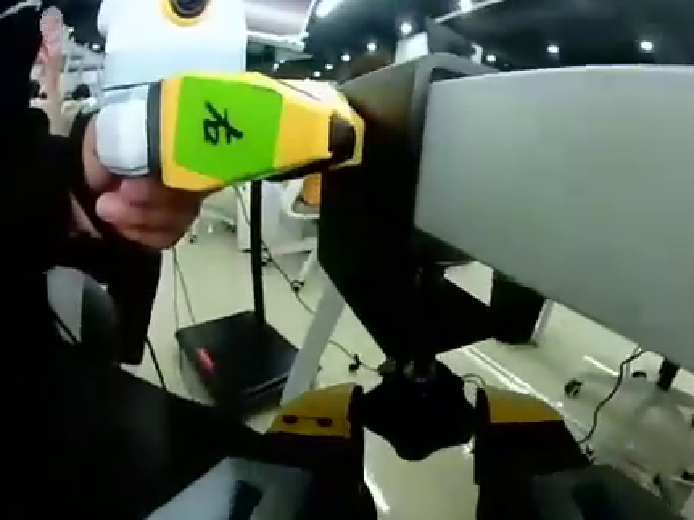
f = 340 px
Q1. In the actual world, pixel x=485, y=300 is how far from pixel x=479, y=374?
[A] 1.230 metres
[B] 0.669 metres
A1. [B]

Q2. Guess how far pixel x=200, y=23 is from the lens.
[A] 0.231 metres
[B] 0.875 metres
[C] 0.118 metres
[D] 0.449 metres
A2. [C]

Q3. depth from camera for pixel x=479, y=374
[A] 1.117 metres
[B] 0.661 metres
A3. [A]

